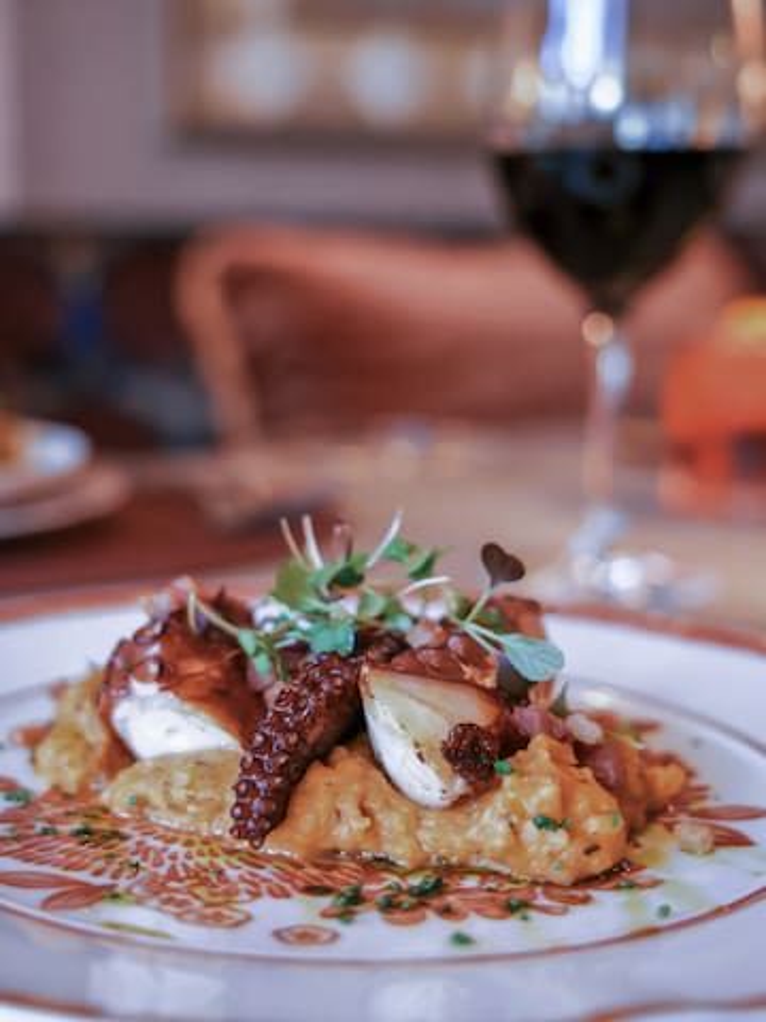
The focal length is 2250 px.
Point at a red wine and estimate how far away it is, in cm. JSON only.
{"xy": [611, 209], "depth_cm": 86.2}
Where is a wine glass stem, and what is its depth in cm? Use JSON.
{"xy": [605, 414], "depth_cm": 91.5}
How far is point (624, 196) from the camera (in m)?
0.858
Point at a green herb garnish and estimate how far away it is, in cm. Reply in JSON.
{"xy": [371, 603], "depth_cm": 60.5}
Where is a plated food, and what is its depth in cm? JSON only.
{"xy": [360, 722], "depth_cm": 58.6}
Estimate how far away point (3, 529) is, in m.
0.826
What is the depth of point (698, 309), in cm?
176.2
